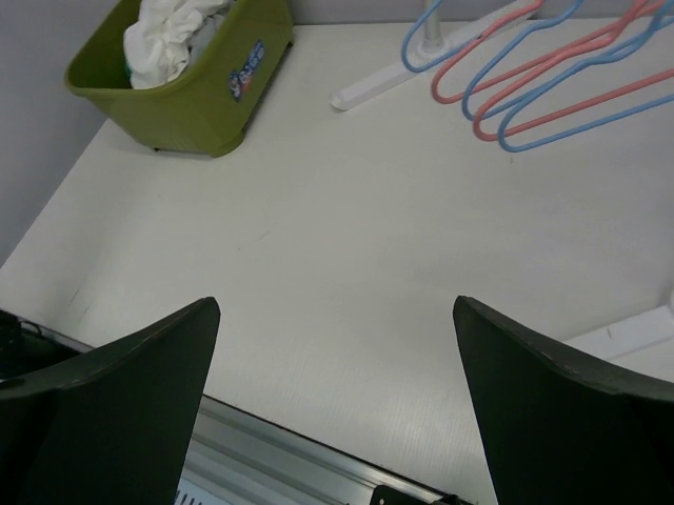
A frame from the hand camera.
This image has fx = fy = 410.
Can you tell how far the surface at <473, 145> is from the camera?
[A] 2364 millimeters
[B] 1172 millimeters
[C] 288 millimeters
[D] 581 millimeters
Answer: [D]
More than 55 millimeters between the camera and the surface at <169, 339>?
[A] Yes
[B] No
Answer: [A]
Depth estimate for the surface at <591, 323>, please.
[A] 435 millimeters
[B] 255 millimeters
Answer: [A]
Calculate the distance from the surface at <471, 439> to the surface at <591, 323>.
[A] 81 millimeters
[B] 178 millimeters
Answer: [B]
